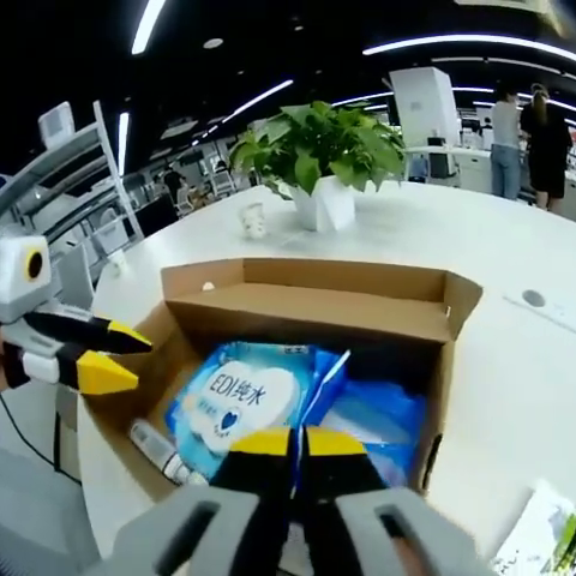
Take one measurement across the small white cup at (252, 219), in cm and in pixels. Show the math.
Actual span ≈ 8.8 cm
Edges: (250, 204), (256, 238)
Span in the image = √((256 − 250)² + (238 − 204)²) = 35 px
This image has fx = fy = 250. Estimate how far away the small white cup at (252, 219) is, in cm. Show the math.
Depth = focal length × actual span / span in the image = 250 × 8.8 / 35 = 62.9 cm
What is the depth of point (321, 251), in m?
0.482
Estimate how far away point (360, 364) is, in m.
0.171
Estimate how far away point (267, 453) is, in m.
0.083
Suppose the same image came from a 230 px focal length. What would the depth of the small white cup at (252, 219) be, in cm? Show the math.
Depth = focal length × actual span / span in the image = 230 × 8.8 / 35 = 57.8 cm
